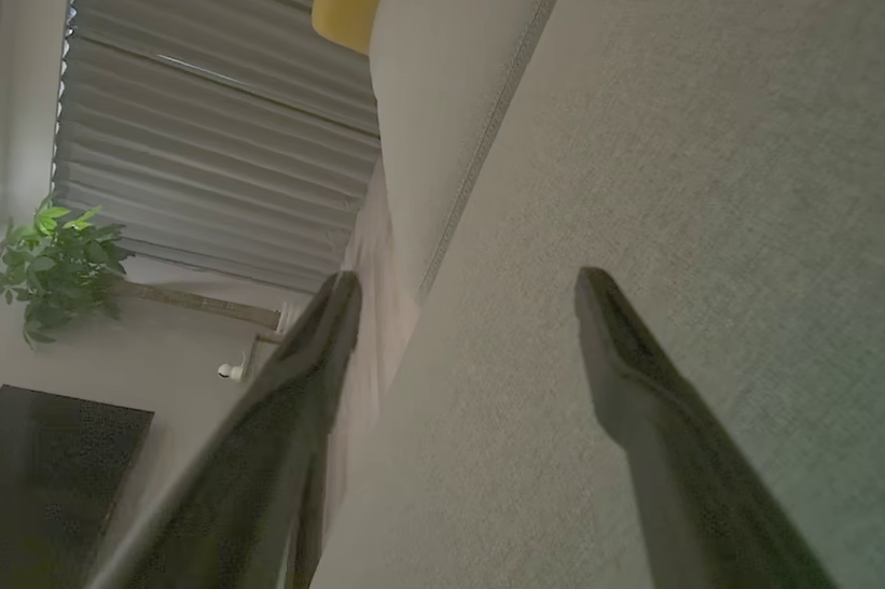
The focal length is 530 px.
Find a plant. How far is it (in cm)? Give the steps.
Pixel: (58, 272)
Endpoints: (46, 342), (71, 212)
Apparent span = sqrt((71 - 46)^2 + (342 - 212)^2) = 132 px
Physical span: about 78.9 cm
Depth = focal length * physical span / apparent span = 530 * 78.9 / 132 = 316.8 cm
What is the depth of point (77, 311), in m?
3.11
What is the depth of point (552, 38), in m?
0.34
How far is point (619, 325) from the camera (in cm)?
8.8
